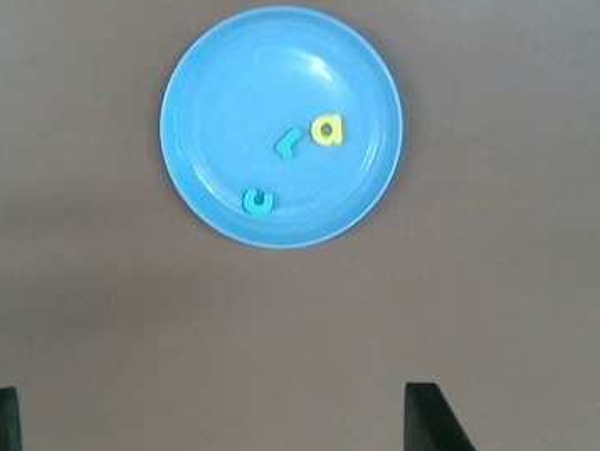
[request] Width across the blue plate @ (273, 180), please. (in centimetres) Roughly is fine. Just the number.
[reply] 20
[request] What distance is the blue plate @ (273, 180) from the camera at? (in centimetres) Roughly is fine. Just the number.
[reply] 56
